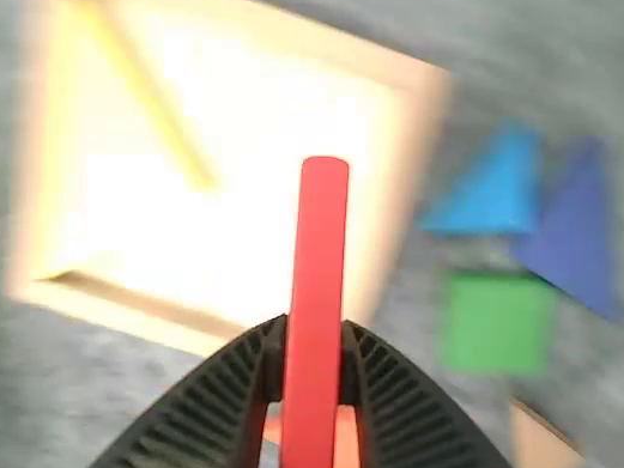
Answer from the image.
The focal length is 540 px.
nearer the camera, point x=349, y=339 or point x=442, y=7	Point x=349, y=339.
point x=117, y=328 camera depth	8 in.
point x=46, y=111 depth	7 in.
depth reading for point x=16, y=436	9 in.
